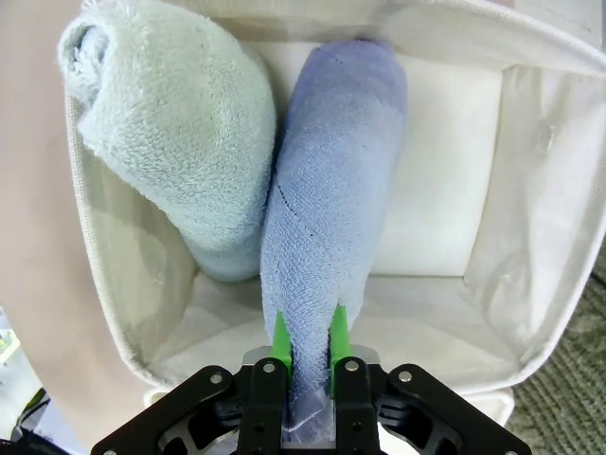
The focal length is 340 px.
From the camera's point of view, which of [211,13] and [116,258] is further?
[116,258]

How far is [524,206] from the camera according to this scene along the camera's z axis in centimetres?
21.3

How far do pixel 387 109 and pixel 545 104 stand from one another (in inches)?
4.60

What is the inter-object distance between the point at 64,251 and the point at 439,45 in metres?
0.386

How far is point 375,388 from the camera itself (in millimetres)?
96

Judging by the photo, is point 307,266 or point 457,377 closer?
point 307,266

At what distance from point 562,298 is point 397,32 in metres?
0.193

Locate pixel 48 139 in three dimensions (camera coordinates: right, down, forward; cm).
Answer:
(-24.4, -9.1, 25.4)

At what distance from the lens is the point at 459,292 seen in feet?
0.954

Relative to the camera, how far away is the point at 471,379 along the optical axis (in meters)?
0.200

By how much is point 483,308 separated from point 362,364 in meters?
0.210

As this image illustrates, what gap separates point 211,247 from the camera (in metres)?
0.202

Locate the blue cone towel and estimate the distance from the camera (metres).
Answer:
[330,218], 0.142 metres

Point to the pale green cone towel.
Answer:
(176, 123)

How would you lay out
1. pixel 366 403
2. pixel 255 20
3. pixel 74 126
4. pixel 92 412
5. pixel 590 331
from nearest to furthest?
pixel 366 403, pixel 74 126, pixel 255 20, pixel 590 331, pixel 92 412

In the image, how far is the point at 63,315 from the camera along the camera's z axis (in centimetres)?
34.5

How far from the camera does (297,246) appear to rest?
138 mm

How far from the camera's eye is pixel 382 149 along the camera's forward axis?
167 mm

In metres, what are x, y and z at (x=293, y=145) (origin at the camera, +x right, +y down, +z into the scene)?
(-0.005, -0.044, 0.164)
